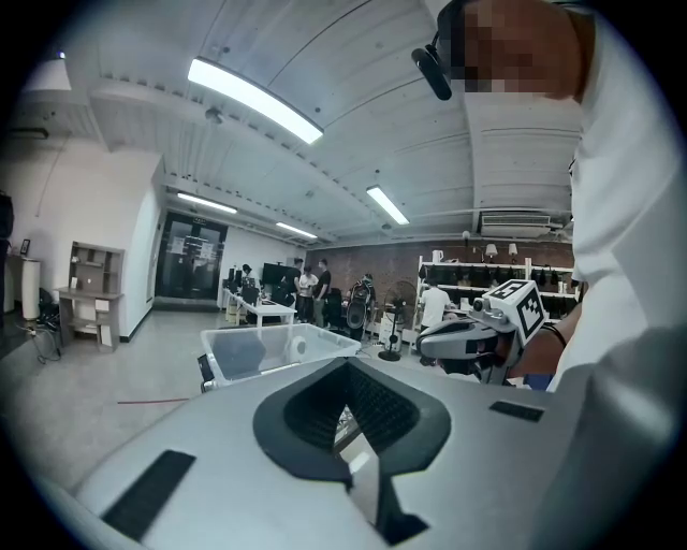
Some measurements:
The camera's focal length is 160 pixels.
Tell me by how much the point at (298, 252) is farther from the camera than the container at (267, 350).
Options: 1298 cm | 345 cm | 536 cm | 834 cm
536 cm
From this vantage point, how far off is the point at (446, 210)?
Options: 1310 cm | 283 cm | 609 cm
283 cm
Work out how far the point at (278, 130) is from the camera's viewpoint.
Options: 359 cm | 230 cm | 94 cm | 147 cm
147 cm
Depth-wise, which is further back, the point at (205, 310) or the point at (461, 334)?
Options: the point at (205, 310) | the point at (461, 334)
the point at (205, 310)
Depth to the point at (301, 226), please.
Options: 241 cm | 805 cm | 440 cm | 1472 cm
440 cm
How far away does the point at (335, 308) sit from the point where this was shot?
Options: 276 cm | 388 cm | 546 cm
388 cm
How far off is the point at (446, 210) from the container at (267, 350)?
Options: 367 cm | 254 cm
367 cm
